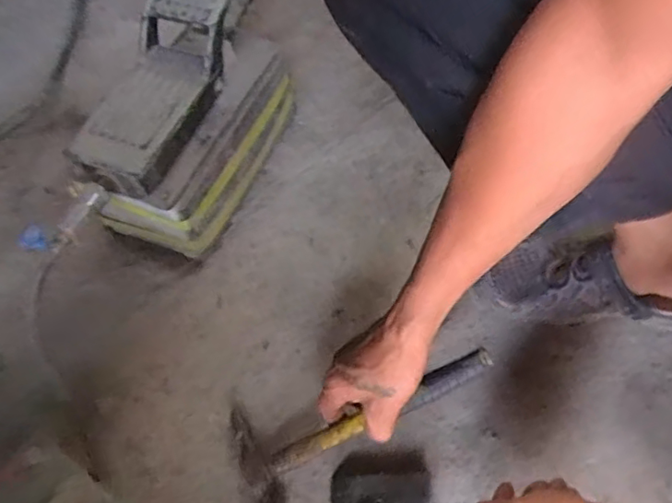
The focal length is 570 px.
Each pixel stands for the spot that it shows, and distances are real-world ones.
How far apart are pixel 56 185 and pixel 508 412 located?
607 millimetres

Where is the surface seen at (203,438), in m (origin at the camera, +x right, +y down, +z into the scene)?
(-0.129, 0.182, 0.562)

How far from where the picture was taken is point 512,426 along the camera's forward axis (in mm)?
552

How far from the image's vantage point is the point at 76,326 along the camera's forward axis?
2.067ft

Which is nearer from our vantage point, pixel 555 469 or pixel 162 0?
pixel 555 469

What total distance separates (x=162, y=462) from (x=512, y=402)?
13.72 inches

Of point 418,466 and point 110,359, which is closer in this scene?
point 418,466

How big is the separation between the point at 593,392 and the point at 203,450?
392mm

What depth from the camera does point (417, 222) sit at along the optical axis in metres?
0.68

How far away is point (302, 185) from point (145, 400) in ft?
0.99

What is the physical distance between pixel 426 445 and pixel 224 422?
200 mm

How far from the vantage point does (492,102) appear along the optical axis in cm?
34.1

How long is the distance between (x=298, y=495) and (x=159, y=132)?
36.6 centimetres

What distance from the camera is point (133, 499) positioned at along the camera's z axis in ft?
1.75

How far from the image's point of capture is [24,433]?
56.9cm

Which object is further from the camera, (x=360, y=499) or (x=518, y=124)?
(x=360, y=499)

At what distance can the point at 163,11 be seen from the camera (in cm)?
59.5

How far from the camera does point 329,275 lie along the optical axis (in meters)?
0.65

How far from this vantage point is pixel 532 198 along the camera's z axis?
35.3 centimetres

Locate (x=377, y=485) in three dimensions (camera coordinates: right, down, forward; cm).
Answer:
(3.8, 21.4, 51.7)

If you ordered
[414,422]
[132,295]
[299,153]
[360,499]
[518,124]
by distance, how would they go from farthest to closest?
[299,153] > [132,295] > [414,422] > [360,499] > [518,124]

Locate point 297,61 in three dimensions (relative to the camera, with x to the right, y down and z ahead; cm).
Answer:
(-5.4, -26.9, 81.5)

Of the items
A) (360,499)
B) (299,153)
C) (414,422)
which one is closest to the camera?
(360,499)
